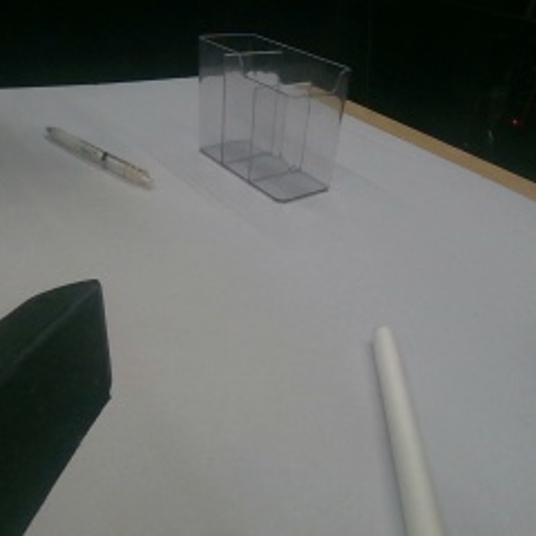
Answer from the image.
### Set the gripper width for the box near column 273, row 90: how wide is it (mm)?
approximately 124 mm

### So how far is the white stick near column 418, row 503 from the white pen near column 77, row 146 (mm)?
approximately 387 mm

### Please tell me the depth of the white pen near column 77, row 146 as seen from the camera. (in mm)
approximately 425 mm

